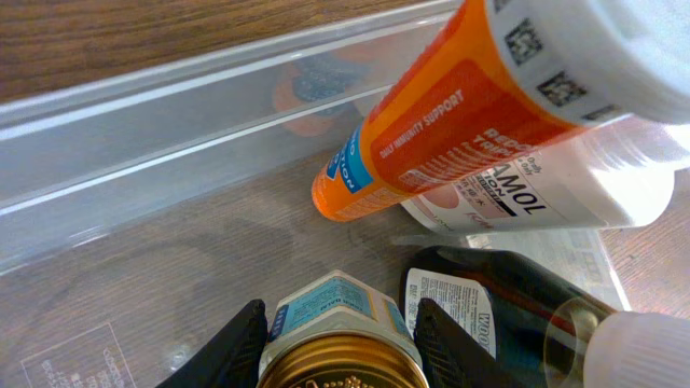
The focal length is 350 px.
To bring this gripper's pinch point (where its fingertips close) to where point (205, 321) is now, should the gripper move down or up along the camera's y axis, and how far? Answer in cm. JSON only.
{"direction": "down", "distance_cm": 2.0}

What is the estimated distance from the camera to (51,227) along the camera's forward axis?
0.370ft

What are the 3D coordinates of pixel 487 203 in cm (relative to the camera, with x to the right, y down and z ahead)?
(4.8, 0.3, 11.8)

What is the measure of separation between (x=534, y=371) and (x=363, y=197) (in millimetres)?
72

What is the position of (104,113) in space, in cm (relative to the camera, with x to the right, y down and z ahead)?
(-4.3, -1.4, 6.2)

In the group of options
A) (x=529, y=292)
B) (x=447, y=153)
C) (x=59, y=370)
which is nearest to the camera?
(x=447, y=153)

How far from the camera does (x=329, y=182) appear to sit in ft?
0.429

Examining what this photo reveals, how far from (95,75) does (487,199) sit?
16.5 cm

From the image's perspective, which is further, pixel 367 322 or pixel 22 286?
pixel 22 286

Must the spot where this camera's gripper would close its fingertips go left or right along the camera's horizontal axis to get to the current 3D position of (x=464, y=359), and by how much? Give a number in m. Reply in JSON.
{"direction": "right", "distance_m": 0.022}

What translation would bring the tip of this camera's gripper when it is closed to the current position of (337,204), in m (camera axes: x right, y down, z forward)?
(-0.002, -0.030, 0.038)

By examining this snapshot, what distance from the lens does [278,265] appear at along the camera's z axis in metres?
0.158

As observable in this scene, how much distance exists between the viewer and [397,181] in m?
0.091

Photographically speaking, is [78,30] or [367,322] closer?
[367,322]

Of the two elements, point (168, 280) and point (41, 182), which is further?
point (168, 280)

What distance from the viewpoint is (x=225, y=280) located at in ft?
0.495

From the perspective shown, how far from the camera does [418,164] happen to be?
7.7 centimetres

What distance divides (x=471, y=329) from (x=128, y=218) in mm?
138

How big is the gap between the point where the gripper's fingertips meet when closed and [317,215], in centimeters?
7.5

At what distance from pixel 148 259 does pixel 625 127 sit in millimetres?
162

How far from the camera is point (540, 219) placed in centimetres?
10.7

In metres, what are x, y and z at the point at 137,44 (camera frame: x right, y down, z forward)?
(-0.092, -0.066, 0.153)

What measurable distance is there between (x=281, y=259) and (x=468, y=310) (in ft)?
0.266

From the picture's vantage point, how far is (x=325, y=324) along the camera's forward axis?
0.075 metres

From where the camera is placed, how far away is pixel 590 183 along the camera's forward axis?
84 mm

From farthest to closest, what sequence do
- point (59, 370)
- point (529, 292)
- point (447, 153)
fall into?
point (59, 370)
point (529, 292)
point (447, 153)
